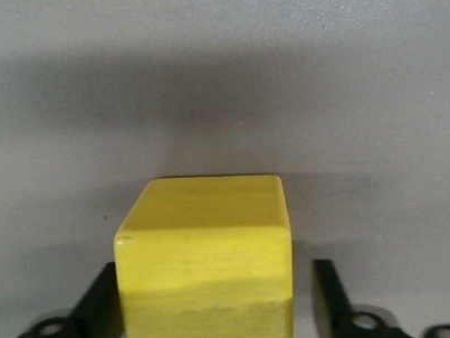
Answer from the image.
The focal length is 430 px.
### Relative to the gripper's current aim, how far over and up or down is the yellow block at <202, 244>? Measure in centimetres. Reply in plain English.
0.2 cm to the left and 3.1 cm up, then it's aligned.

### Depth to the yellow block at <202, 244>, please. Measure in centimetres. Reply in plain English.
Roughly 11.8 cm.

